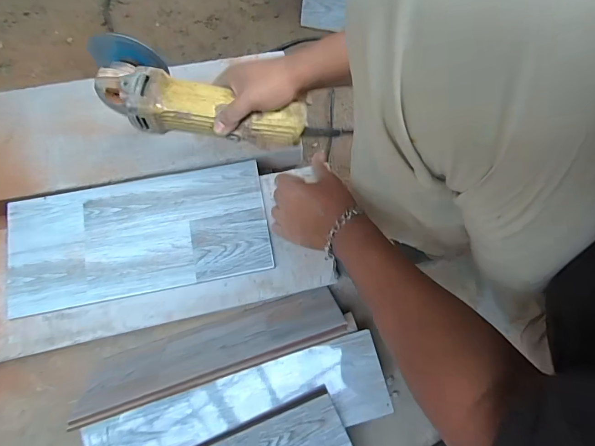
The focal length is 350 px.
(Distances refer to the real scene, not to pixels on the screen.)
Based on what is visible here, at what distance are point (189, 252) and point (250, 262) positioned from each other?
0.096 metres

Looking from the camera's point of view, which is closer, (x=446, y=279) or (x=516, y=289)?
(x=516, y=289)

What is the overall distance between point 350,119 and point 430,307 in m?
0.471

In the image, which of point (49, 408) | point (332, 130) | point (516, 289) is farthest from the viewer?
point (49, 408)

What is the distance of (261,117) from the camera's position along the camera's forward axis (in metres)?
0.430

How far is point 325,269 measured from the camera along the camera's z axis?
21.67 inches

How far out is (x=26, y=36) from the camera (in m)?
0.725

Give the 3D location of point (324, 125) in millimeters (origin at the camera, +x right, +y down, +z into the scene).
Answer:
(55, -196, 693)

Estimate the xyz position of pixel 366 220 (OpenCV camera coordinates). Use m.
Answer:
(0.081, -0.003, 0.408)

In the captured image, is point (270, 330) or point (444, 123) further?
point (270, 330)

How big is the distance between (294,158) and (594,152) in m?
0.490

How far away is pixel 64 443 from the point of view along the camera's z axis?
22.13 inches

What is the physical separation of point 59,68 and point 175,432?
2.420ft

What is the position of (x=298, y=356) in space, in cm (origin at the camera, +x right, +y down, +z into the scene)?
(0.2, 19.8, 52.2)

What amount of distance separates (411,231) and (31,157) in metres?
0.625

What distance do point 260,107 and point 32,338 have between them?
18.80 inches

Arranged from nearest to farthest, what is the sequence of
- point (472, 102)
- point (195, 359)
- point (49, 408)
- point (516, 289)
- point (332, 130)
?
point (472, 102) < point (516, 289) < point (332, 130) < point (195, 359) < point (49, 408)

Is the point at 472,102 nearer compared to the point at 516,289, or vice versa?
the point at 472,102

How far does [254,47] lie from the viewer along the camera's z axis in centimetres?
71.8

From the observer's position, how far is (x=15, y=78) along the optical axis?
0.703 meters

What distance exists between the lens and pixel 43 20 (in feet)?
2.409

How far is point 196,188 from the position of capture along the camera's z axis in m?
0.563

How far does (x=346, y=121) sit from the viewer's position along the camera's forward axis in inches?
26.85
